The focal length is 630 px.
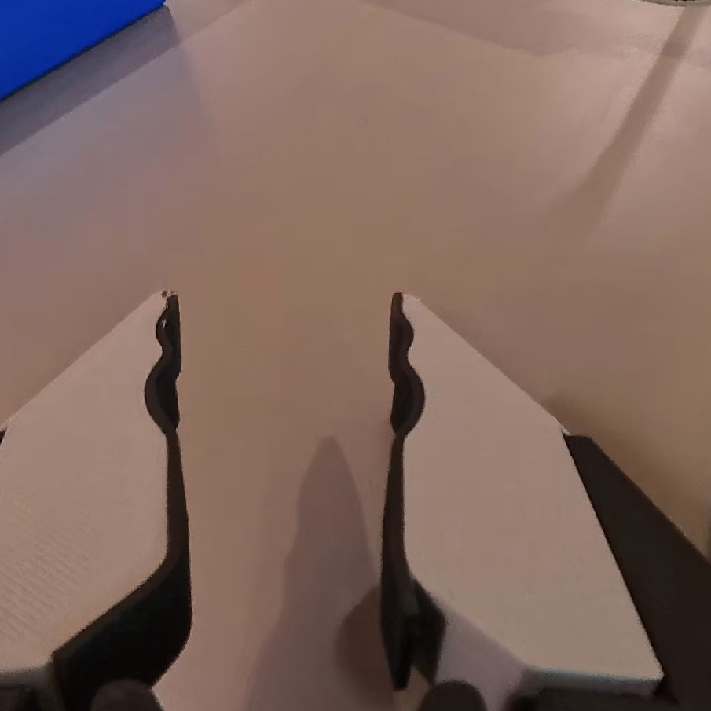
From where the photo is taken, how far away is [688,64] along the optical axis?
0.290m

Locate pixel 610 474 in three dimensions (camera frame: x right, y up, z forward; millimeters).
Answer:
(34, -16, 91)

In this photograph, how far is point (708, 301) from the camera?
220 mm

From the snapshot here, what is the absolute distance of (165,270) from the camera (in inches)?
9.93

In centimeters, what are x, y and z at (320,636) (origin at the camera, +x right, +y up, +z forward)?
(-1.1, -7.6, 16.9)

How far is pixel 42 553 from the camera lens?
0.070m

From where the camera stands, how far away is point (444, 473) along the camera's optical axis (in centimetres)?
8.8

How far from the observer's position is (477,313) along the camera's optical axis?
0.226 meters

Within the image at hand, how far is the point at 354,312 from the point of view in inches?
9.08

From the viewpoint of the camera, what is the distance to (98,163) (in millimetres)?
298

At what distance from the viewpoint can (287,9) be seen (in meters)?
0.359
